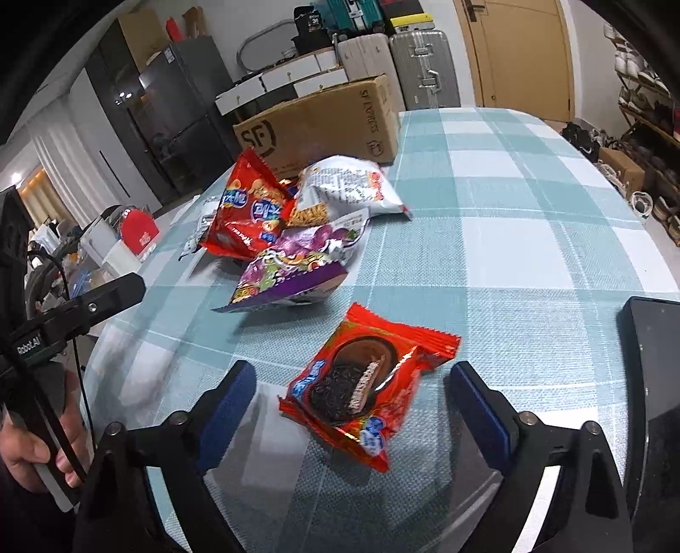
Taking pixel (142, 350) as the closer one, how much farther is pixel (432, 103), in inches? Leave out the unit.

44.6

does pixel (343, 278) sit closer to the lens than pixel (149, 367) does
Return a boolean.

True

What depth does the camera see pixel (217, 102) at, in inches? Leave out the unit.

58.9

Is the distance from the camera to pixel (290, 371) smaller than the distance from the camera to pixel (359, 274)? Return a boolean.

True

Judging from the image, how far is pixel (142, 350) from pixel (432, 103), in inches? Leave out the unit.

75.7

